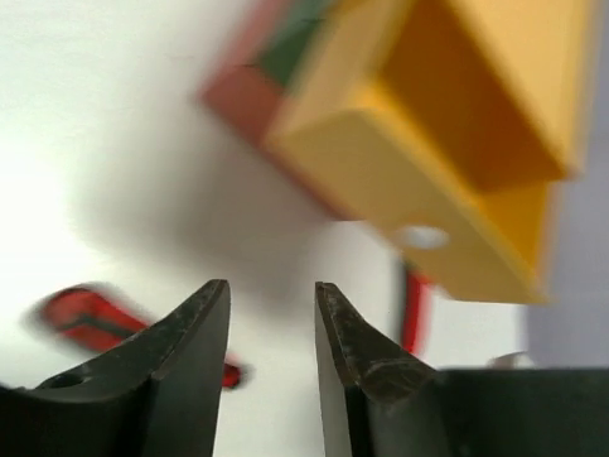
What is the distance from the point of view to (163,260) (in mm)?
355

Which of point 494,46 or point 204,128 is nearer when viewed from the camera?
point 494,46

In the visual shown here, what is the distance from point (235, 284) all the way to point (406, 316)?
218 millimetres

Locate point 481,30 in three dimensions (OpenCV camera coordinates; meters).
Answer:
(0.097, -0.108, 0.276)

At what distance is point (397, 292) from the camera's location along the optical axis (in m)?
0.526

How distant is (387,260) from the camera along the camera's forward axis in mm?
522

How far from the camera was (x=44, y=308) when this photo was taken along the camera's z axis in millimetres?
298

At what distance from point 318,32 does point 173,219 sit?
0.545 feet

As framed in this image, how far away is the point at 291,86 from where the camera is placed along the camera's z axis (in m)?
0.362

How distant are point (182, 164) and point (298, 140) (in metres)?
0.157

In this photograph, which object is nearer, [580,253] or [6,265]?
[6,265]

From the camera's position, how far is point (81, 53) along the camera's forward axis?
0.335 m

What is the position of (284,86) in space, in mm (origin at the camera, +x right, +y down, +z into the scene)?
(-15, -104, 365)

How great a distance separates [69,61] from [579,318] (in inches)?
29.79

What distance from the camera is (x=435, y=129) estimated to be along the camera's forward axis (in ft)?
1.178

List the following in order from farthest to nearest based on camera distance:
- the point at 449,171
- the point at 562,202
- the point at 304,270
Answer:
the point at 562,202
the point at 304,270
the point at 449,171

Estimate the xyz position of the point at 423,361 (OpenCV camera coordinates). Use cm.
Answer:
(2.0, 2.3, 8.6)

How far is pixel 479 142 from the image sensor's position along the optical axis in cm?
35.6

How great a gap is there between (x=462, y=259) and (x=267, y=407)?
0.672ft

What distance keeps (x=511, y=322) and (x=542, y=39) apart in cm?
45.4

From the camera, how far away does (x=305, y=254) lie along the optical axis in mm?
447

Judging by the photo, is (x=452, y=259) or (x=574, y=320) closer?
(x=452, y=259)

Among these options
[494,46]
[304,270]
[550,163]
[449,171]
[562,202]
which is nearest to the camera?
[494,46]
